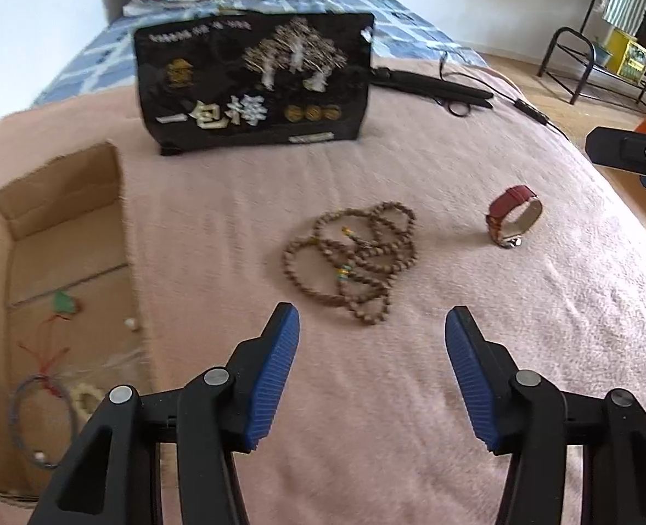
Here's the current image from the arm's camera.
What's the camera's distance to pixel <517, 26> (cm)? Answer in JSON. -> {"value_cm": 140.1}
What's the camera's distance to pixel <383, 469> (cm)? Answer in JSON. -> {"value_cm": 18.0}
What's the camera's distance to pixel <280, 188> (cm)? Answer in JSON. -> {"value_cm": 30.8}
